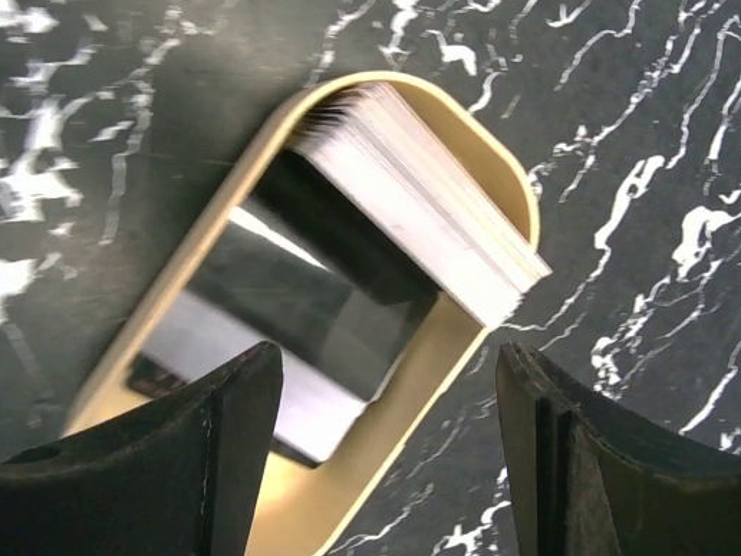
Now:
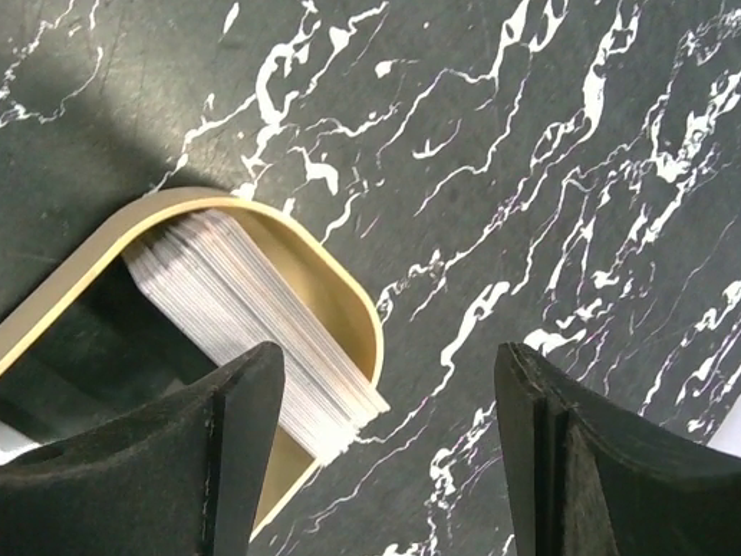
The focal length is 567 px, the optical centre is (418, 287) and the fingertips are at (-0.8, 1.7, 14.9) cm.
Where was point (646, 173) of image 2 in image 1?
out of view
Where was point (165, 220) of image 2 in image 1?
[321, 101]
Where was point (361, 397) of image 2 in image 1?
[521, 260]
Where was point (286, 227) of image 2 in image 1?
[433, 97]
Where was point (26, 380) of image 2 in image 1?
[225, 265]
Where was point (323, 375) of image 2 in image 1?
[483, 239]
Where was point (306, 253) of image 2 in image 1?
[454, 124]
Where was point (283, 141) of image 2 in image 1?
[419, 26]
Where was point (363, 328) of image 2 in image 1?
[515, 199]
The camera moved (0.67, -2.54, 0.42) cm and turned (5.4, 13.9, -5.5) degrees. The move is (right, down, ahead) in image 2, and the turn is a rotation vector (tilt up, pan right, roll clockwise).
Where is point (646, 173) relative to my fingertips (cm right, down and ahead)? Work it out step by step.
Same point in image 1: out of view, so can't triangulate
Depth by eye ≈ 32.4 cm
Right of the camera = (x − centre x) × depth ÷ focal length = (646 − 418) × 32.4 ÷ 567 = 13.0 cm
Down from the camera = (y − centre y) × depth ÷ focal length = (173 − 287) × 32.4 ÷ 567 = -6.5 cm
Offset = (right, down, depth) − fingertips = (13.0, -6.5, 32.4) − (-0.8, 1.7, 14.9) = (13.8, -8.2, 17.5) cm
Is that point where the fingertips would close? no
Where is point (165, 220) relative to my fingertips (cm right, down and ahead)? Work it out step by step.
Same point in image 1: (321, 101)
Lens distortion: small
Without the rotation = (321, 101) rotated by (-5.4, -13.9, 5.5) degrees = (193, 132)
Disparity in y = 132 − 220 = -88 px
Pixels from centre = 132 − 287 = -155 px
Depth = (focal length × move down − pixels from centre × move ahead) ÷ disparity = (567 × (-2.54) − (-155) × 0.42) ÷ (-88) = (-1440.18 − (-65.1)) ÷ (-88) = -1375.08 ÷ (-88) = 15.6 cm
Right of the camera = (x − centre x) × depth ÷ focal length = (165 − 418) × 15.6 ÷ 567 = -7.0 cm
Down from the camera = (y − centre y) × depth ÷ focal length = (220 − 287) × 15.6 ÷ 567 = -1.8 cm
Offset = (right, down, depth) − fingertips = (-7.0, -1.8, 15.6) − (-0.8, 1.7, 14.9) = (-6.2, -3.5, 0.7) cm
Is that point where the fingertips would close? no
